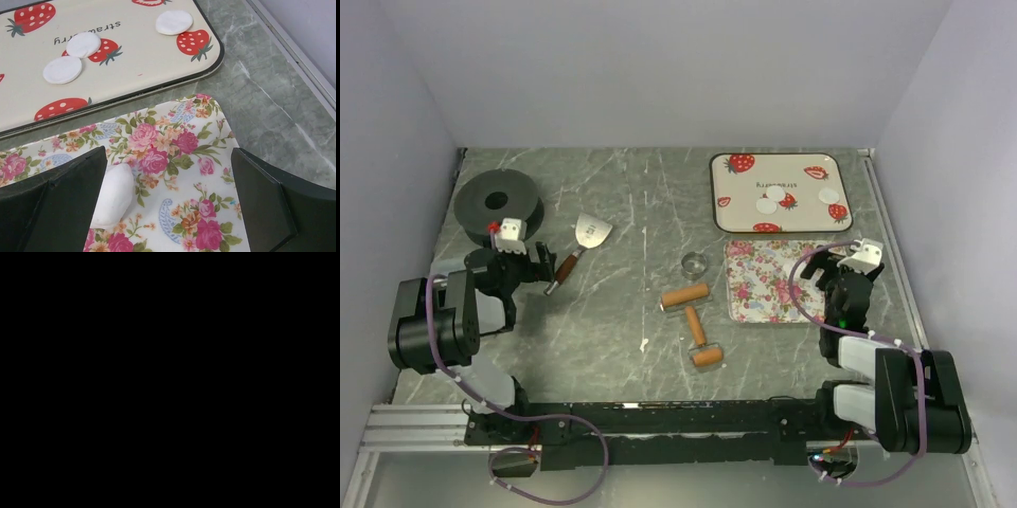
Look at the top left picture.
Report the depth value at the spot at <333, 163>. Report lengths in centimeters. 22cm.
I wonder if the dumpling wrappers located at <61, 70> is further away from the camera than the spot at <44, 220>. Yes.
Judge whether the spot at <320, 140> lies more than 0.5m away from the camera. No.
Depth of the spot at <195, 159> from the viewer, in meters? 0.24m.
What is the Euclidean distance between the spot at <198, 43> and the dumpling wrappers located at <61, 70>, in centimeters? 19cm.
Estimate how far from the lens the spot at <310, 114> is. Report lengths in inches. 10in.
